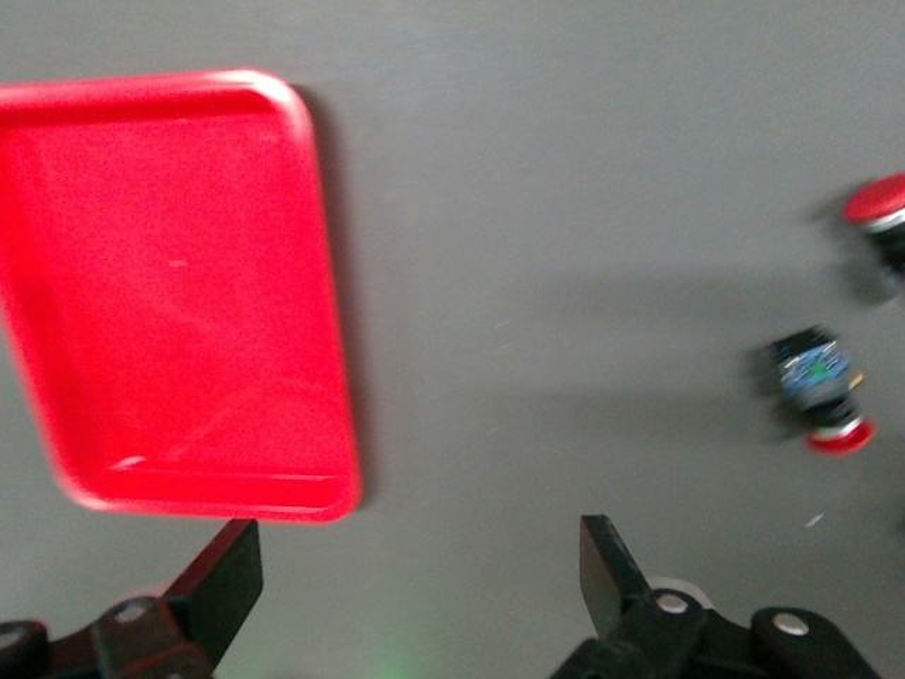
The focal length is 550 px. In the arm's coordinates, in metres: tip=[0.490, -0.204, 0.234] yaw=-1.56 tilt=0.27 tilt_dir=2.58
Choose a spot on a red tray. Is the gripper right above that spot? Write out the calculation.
Red tray: at (170, 283)
Spot straight below the gripper: (492, 327)
Offset right in the image ≈ -0.244 m
Offset up in the image ≈ 0.030 m
Image right, in the arm's axes = (cos(yaw), sin(yaw)) = (cos(-1.56), sin(-1.56)) = (0.011, -1.000)
Image up, in the arm's axes = (-sin(yaw), cos(yaw)) = (1.000, 0.011)
Move = offset right × image right + offset up × image up = -0.244 × (0.011, -1.000) + 0.030 × (1.000, 0.011) = (0.027, 0.244) m
Target = tip + move = (0.490, -0.204) + (0.027, 0.244) = (0.517, 0.040) m
Length of the move = √(0.027² + 0.244²) = 0.245 m
Lined up (within 0.02 m)? 0.245 ≥ 0.02, so no
